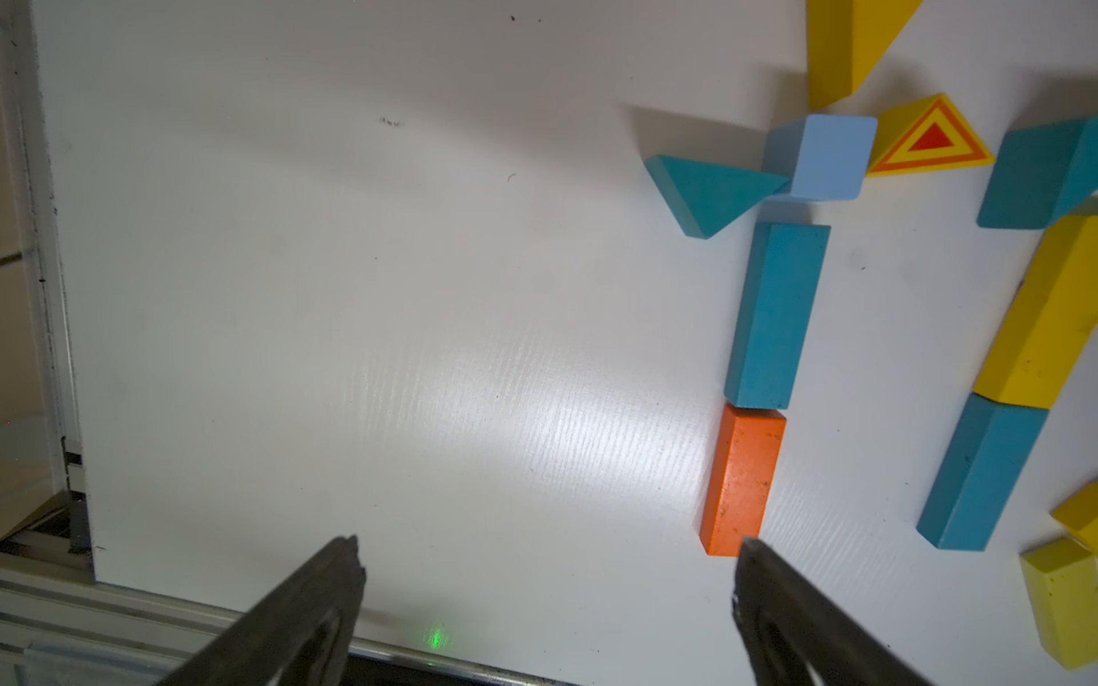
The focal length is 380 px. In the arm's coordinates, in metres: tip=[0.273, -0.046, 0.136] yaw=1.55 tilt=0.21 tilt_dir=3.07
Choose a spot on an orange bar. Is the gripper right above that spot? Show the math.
Orange bar: pixel (752, 430)
Where the gripper would land: (546, 375)
Error right in the picture ≈ 0.114 m
Error up in the picture ≈ -0.025 m
Picture right, in the arm's axes = (cos(yaw), sin(yaw)) = (cos(1.55), sin(1.55)) = (0.021, 1.000)
Picture up, in the arm's axes = (-sin(yaw), cos(yaw)) = (-1.000, 0.021)
Move = error right · picture right + error up · picture up = 0.114 · (0.021, 1.000) + (-0.025) · (-1.000, 0.021) = (0.027, 0.113) m
Goal = tip + move = (0.273, -0.046) + (0.027, 0.113) = (0.300, 0.067) m
Distance to move = √(0.027² + 0.113²) = 0.116 m
Lined up (within 0.02 m)? 0.116 ≥ 0.02, so no
